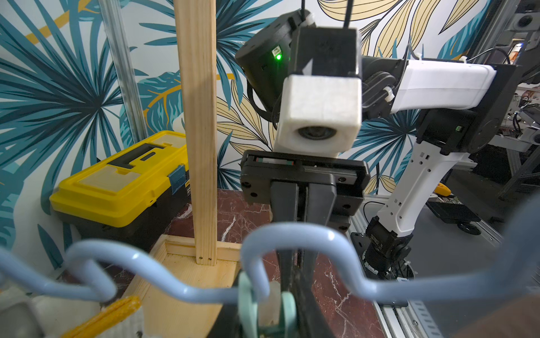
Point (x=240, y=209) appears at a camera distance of 25.2 in.
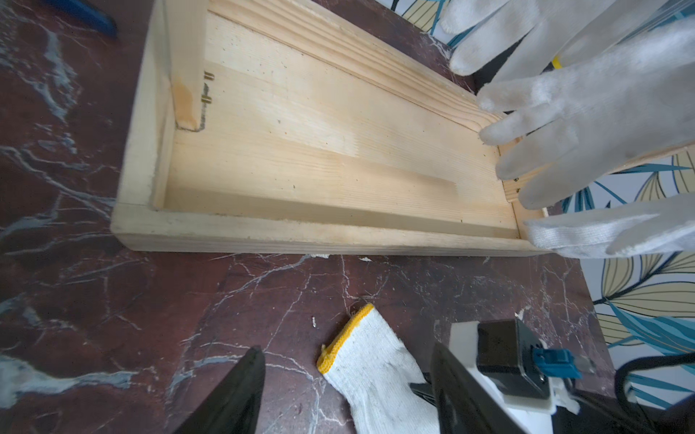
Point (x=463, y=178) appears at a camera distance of 15.8 in.
